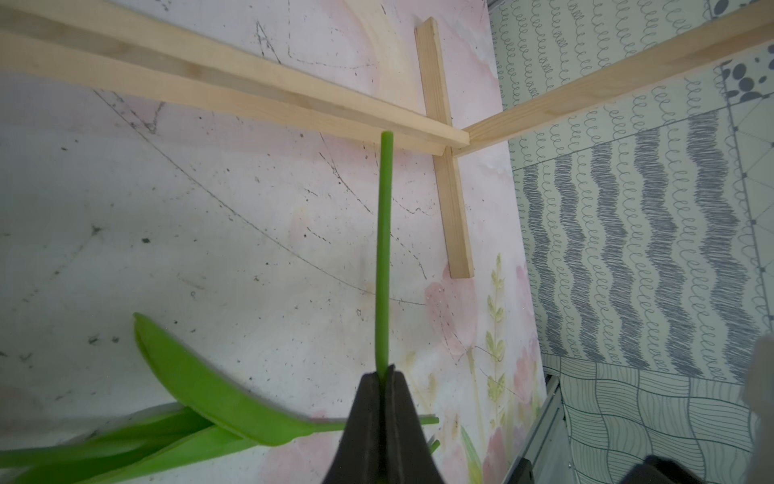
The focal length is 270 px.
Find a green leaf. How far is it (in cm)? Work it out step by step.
Location: (200, 389)
Endpoints: (137, 343), (290, 440)
Span in pixels = √((290 − 137)² + (440 − 343)²) = 181 px
Actual span ≈ 9.2 cm
Distance from the camera = focal length × actual span / span in pixels = 270 × 9.2 / 181 = 13.7 cm
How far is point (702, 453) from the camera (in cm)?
40.7
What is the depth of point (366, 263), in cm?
22.1
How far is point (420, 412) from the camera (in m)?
0.247
